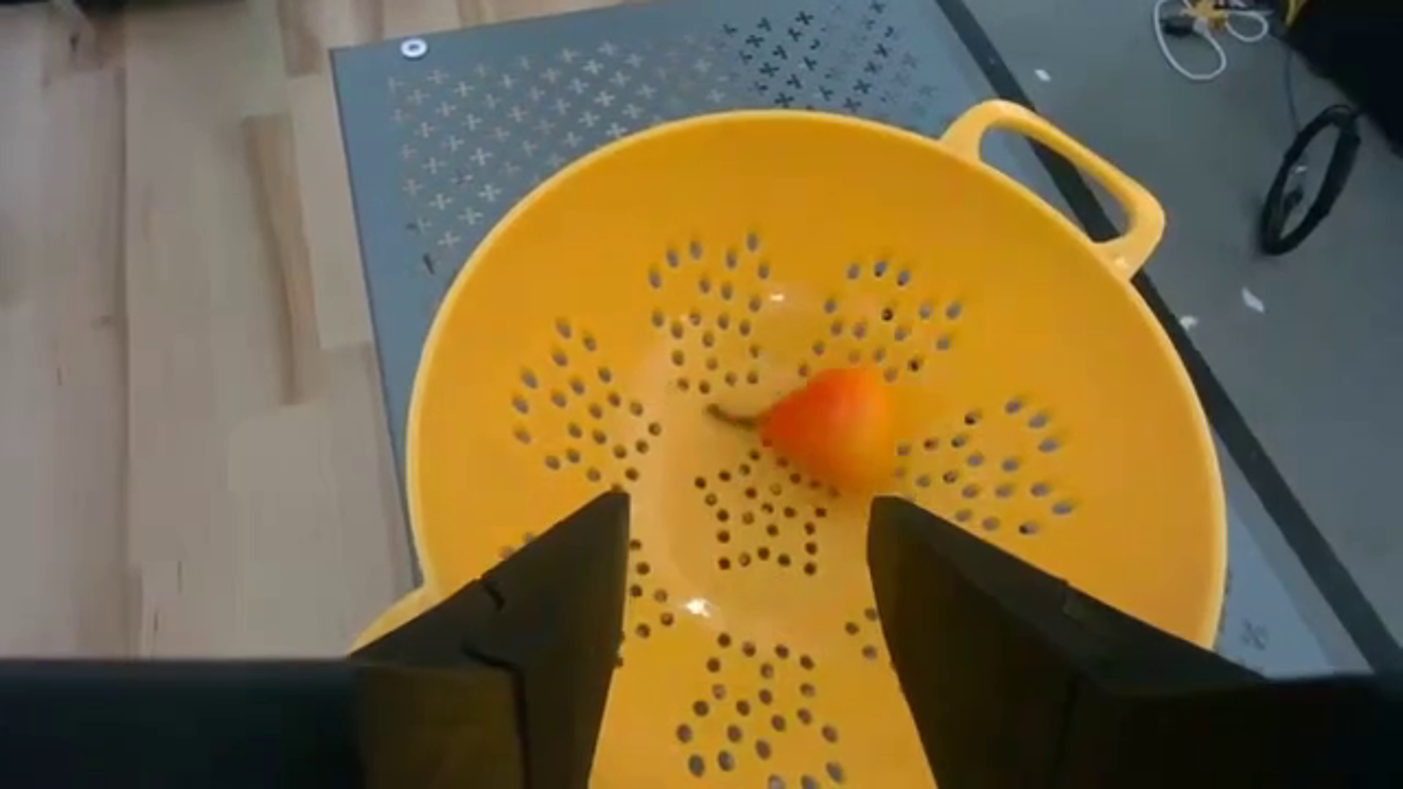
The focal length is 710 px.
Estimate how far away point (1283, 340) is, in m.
1.50
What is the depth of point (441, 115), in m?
0.25
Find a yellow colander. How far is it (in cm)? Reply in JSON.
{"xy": [573, 375], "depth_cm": 17.2}
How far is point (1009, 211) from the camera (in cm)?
16.3
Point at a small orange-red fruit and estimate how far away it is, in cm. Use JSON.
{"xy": [829, 428], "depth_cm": 18.8}
